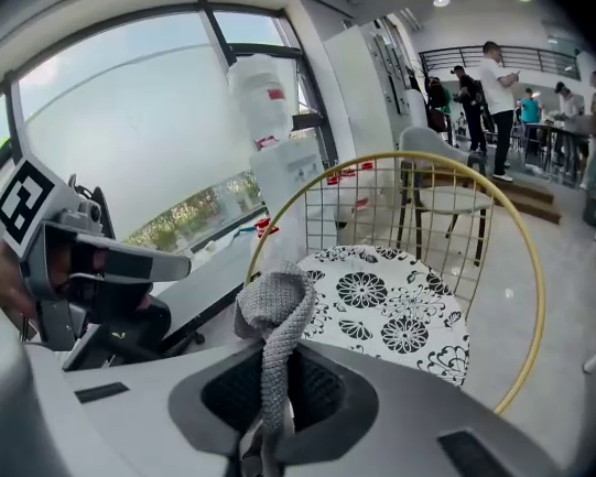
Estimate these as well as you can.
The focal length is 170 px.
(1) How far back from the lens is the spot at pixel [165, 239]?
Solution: 1056 mm
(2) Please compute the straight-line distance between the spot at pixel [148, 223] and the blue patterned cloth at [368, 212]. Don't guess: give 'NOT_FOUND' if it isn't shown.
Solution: NOT_FOUND
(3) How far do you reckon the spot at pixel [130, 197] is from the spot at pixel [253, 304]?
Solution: 1351 mm
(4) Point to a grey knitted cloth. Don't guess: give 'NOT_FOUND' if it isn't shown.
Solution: [275, 301]
